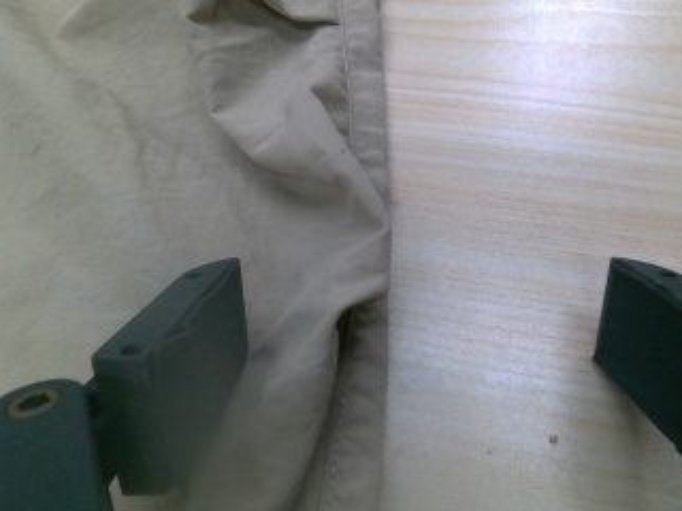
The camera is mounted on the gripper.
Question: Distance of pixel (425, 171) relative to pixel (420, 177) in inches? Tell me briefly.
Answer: That's roughly 0.1 inches.

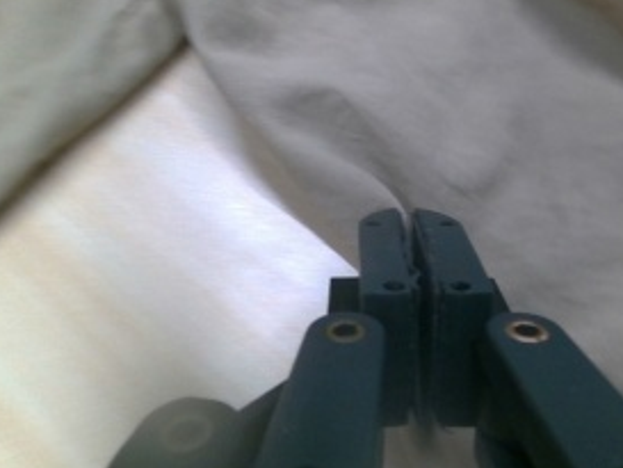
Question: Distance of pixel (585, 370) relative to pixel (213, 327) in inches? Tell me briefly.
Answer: That's roughly 3.3 inches.

